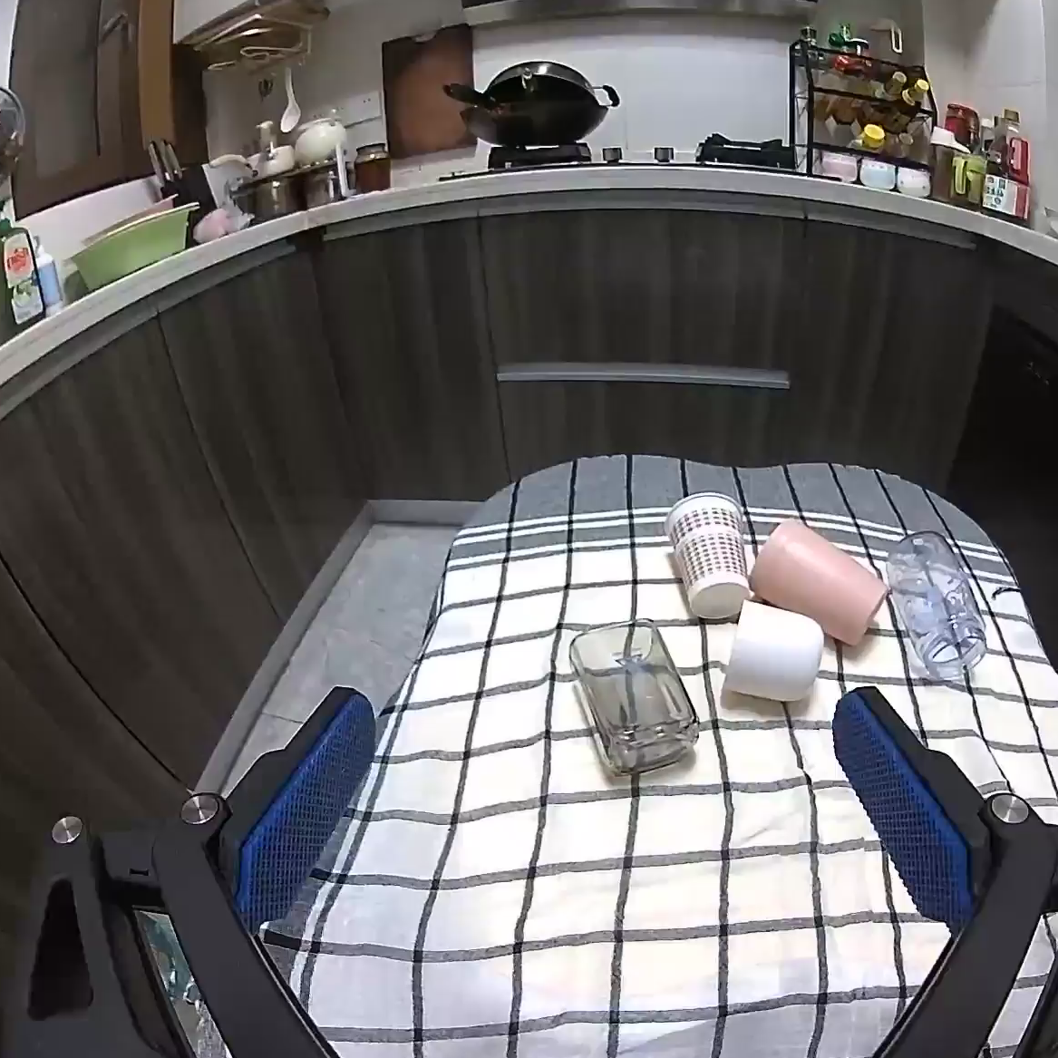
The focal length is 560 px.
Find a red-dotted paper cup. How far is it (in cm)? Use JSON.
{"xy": [703, 526], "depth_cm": 47.2}
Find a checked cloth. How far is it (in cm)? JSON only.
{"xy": [511, 918], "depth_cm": 26.7}
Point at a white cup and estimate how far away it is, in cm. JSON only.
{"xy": [779, 645], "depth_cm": 36.5}
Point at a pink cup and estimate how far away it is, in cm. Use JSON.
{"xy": [803, 575], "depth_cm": 42.6}
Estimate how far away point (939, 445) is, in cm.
105.1
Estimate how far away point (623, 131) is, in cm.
120.7
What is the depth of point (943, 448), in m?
1.055
